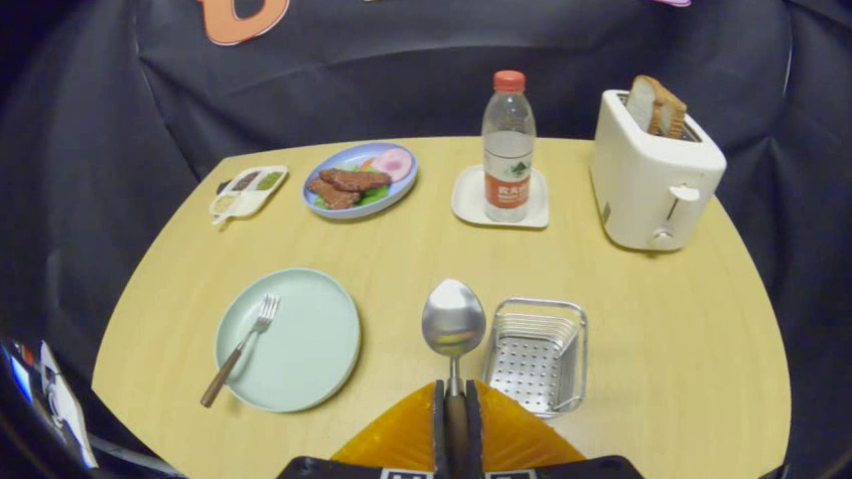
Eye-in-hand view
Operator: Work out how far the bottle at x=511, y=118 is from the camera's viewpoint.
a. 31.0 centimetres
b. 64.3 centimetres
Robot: a
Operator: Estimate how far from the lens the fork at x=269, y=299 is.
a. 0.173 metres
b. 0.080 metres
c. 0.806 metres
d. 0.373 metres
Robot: d
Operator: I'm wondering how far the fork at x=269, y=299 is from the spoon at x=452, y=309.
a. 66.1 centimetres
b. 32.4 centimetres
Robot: b
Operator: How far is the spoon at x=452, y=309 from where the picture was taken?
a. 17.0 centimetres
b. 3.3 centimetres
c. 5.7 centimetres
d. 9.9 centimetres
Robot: a
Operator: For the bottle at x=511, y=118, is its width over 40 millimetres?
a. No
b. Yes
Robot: b
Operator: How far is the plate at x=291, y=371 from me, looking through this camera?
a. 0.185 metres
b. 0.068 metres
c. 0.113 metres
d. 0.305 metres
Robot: d
